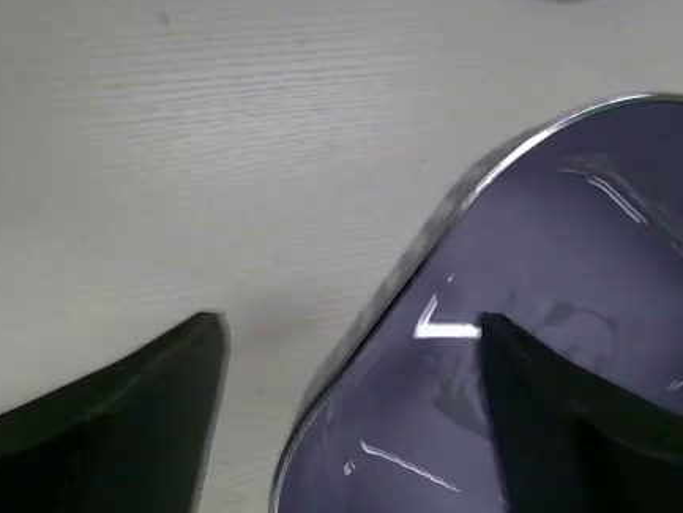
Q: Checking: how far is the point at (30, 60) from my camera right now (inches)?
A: about 10.4 in
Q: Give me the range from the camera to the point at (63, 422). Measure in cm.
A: about 8.4 cm
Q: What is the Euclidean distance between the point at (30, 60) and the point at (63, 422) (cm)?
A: about 22.8 cm
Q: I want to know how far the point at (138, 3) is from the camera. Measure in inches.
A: about 10.9 in
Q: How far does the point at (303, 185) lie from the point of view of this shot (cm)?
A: about 30.5 cm
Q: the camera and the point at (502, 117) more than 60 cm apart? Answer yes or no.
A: no
